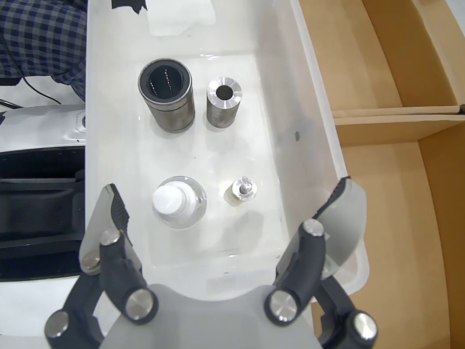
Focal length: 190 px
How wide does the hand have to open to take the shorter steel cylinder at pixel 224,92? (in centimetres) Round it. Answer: 3
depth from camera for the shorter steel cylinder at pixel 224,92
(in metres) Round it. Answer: 0.21
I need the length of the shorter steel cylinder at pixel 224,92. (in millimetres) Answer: 59
